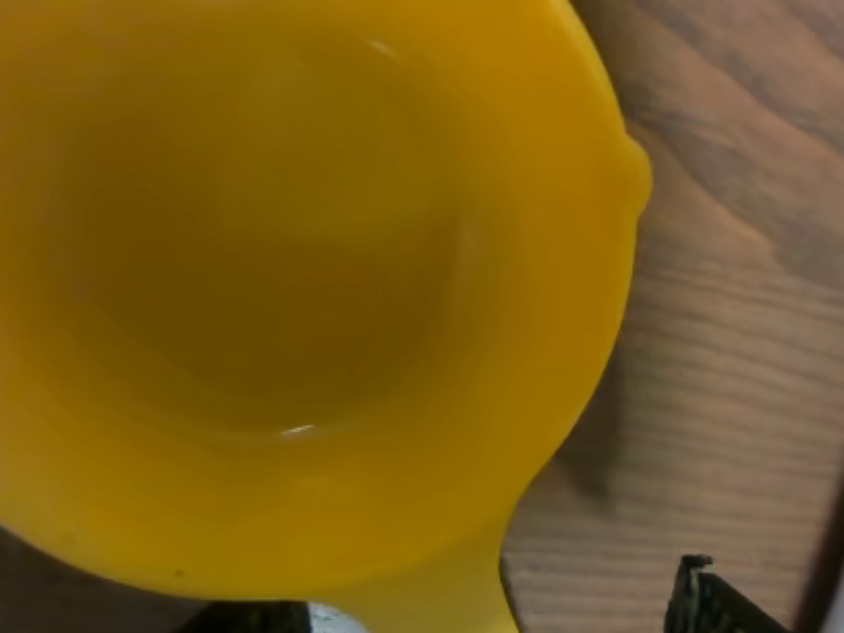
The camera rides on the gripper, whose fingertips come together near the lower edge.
<question>How far apart are the jaw tips and the scoop?</question>
<answer>6.1 centimetres.</answer>
